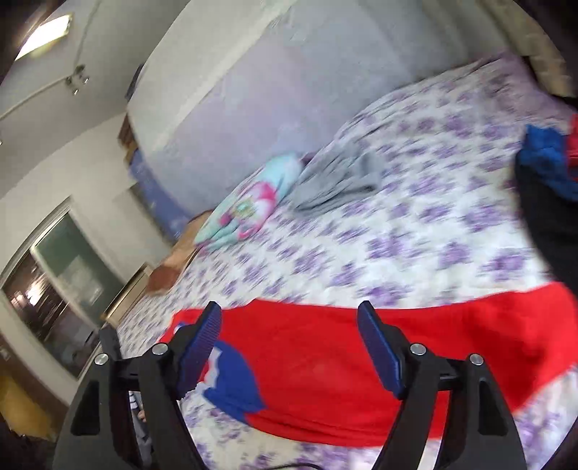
Looking through the camera, the surface at (223, 283) is about 0.55 metres away.
From the surface at (327, 95) to the surface at (140, 294) it is 1.94 metres.
The surface at (205, 294) lies at roughly 0.58 metres from the camera.
Relative to the camera, the surface at (140, 294) sits at a depth of 1.57 metres.
The real-world distance between the surface at (205, 294) and the surface at (333, 203) is approximately 0.42 metres.
Relative to the camera, the surface at (333, 203) sits at a depth of 0.53 metres.
The camera depth at the surface at (442, 123) is 0.42 metres.
